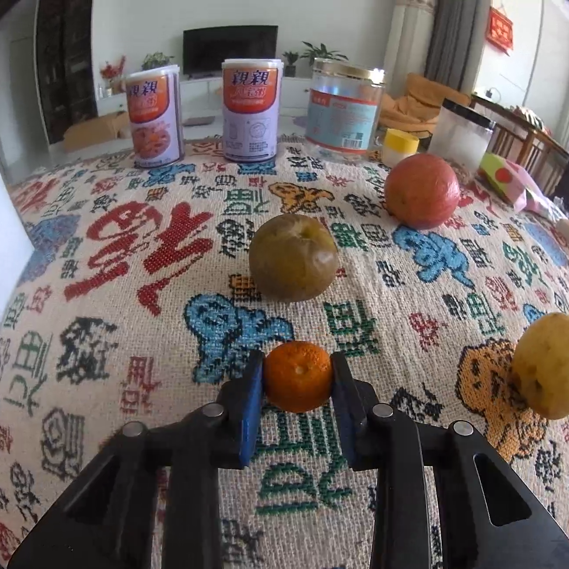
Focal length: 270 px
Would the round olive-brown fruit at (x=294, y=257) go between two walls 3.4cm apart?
No
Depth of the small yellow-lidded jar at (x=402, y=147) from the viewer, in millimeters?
289mm
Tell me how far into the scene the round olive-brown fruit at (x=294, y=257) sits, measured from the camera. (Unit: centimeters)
12.9cm
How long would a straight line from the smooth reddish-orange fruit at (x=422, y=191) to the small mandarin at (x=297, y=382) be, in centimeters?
17.1cm
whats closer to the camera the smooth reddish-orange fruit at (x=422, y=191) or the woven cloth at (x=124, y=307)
The woven cloth
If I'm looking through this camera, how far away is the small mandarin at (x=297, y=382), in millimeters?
101mm
